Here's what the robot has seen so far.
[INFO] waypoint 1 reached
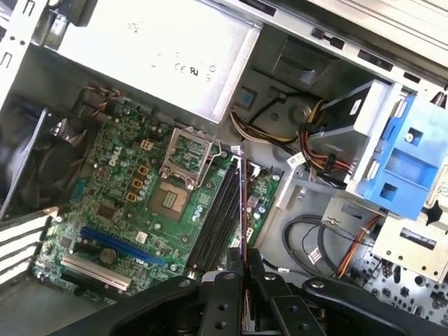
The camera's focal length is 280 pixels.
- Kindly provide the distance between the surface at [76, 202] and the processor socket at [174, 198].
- 122 mm
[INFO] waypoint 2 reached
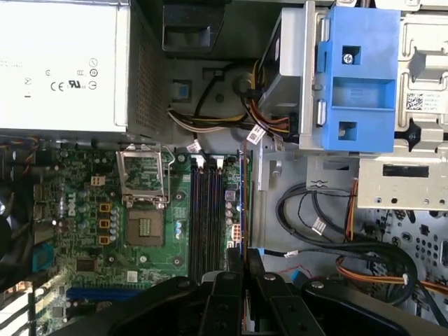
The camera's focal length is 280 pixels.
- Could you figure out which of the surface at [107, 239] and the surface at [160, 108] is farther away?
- The surface at [107, 239]
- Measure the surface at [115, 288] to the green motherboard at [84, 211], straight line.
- 96 mm
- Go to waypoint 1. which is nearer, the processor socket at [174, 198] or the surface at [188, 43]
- The surface at [188, 43]
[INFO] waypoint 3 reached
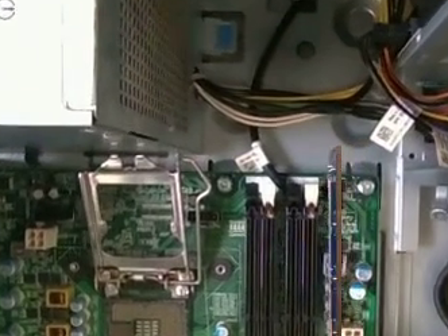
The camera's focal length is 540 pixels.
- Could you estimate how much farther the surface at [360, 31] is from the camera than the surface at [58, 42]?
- 141 mm
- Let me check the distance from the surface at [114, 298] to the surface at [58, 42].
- 171 mm
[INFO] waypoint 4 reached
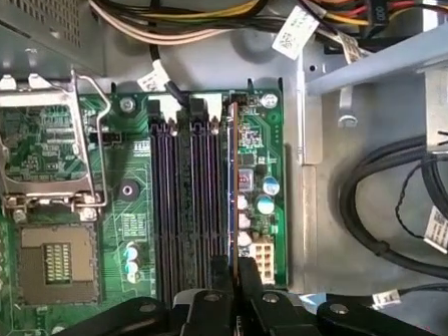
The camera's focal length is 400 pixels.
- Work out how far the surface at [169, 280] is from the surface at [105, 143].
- 76 mm
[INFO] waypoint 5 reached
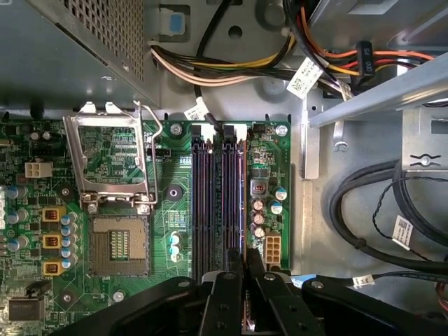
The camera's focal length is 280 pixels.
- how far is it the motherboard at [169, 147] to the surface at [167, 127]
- 14 mm
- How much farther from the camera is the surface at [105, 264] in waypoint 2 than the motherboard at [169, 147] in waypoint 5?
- 126 mm
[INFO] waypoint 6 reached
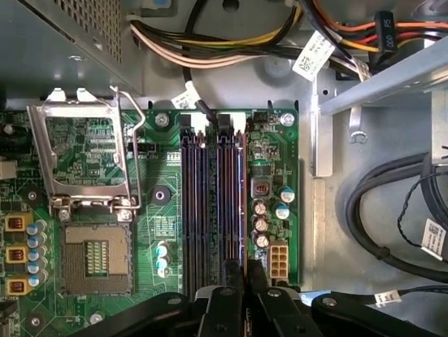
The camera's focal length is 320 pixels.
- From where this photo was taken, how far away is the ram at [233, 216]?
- 180 mm
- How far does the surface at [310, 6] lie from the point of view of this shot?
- 141 mm
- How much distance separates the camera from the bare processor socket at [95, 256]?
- 186 mm
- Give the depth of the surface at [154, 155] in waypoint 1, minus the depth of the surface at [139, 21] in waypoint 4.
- 155 mm
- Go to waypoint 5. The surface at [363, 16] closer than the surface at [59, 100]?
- Yep
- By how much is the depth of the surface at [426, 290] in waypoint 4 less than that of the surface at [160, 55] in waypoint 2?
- 45 mm
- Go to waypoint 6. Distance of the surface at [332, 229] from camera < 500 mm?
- Yep
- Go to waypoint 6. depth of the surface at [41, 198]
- 185 mm
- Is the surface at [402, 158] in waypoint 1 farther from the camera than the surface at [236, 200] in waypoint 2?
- Nope
